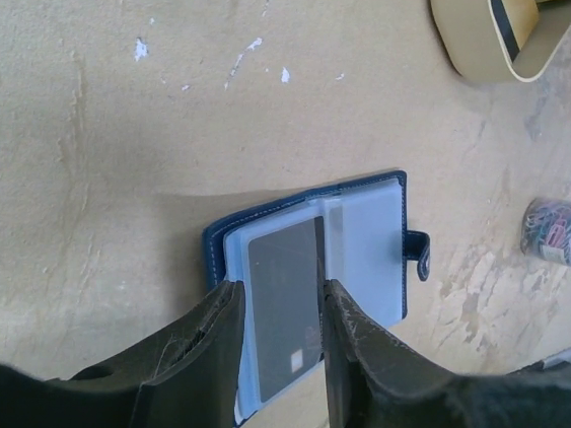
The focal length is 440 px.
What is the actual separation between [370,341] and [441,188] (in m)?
0.24

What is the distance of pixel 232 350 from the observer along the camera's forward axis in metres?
0.12

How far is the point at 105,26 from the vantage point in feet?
0.55

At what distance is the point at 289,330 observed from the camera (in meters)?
0.23

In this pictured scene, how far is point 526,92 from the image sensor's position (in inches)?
14.10

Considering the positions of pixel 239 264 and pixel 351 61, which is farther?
pixel 351 61

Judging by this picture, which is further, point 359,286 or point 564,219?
point 564,219

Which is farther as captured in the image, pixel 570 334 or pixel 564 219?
pixel 570 334

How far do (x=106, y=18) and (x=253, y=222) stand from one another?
0.328 feet

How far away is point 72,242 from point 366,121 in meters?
0.17

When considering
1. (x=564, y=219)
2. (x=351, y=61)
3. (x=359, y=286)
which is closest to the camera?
(x=351, y=61)

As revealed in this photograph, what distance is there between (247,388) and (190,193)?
0.324 feet

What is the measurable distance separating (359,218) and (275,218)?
2.48 inches

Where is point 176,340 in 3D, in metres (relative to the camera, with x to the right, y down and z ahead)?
(-0.022, 0.026, 0.090)

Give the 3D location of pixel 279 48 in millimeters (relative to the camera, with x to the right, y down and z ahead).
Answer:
(-3, -81, 213)

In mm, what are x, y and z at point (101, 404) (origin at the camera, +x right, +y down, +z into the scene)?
(-18, 19, 43)

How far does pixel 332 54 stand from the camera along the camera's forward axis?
0.760ft

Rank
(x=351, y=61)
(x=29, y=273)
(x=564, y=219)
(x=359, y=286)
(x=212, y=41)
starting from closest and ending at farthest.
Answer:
(x=29, y=273), (x=212, y=41), (x=351, y=61), (x=359, y=286), (x=564, y=219)

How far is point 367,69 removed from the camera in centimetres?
24.9

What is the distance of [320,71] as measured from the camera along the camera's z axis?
22.9cm

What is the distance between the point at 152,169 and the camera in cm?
18.7

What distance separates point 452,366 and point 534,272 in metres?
0.15

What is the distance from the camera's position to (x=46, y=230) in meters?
0.17
